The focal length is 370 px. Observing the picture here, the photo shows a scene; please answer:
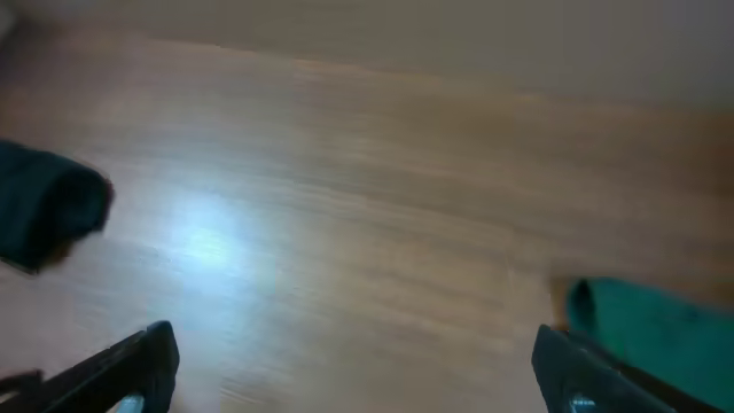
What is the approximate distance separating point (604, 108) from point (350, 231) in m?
0.409

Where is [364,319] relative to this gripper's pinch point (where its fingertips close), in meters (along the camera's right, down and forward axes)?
(0.001, 0.100, 0.346)

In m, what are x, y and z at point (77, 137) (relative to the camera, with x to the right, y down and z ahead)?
(-0.471, -0.112, 0.607)

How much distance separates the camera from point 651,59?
460 mm

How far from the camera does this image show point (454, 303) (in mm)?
439

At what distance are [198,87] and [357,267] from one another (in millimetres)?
420

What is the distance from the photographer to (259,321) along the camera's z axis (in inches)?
17.73

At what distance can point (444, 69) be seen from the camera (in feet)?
1.874

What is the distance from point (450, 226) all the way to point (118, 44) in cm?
69.9

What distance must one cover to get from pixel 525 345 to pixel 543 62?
1.223 feet

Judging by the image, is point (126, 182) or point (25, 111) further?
point (25, 111)

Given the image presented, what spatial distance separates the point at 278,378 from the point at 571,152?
0.477 m

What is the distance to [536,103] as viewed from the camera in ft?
1.800

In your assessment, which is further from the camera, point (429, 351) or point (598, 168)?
point (598, 168)

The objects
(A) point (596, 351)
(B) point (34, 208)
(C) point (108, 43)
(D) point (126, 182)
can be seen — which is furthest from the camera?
(C) point (108, 43)

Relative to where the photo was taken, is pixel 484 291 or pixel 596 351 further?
pixel 484 291

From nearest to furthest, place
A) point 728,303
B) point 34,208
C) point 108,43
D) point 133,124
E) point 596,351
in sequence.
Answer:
point 596,351, point 728,303, point 34,208, point 133,124, point 108,43

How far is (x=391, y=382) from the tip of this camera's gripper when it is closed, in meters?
0.354

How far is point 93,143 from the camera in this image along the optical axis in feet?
1.959

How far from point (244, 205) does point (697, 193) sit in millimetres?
593

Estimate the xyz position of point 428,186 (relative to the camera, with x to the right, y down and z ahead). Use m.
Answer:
(0.088, -0.025, 0.508)

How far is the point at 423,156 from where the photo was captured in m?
0.528

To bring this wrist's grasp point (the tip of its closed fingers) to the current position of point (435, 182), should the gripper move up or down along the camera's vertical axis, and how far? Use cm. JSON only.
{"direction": "up", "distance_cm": 6.5}

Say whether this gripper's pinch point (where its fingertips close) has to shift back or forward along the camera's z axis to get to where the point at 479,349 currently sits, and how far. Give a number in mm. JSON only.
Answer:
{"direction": "forward", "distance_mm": 320}

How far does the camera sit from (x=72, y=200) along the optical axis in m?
0.514

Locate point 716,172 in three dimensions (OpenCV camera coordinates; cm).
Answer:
(45.6, -4.2, 47.7)

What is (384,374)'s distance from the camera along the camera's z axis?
0.413m
